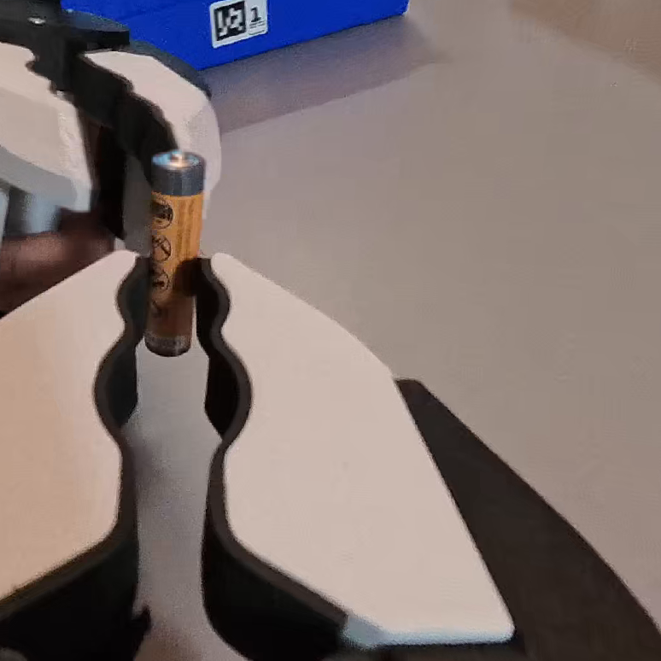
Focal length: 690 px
From where this photo was taken, how far away is pixel <315, 523>?
7.8 centimetres
closest to cam between pixel <351, 542> and pixel <338, 184>?
Pixel <351, 542>
What is the depth value of pixel <265, 163>?
38.4 centimetres
Q: distance between pixel <265, 163> and pixel <351, 542>?
33.1 centimetres
Between pixel <29, 142> and pixel <125, 125>, which is further from where the shot was taken?
Pixel <125, 125>
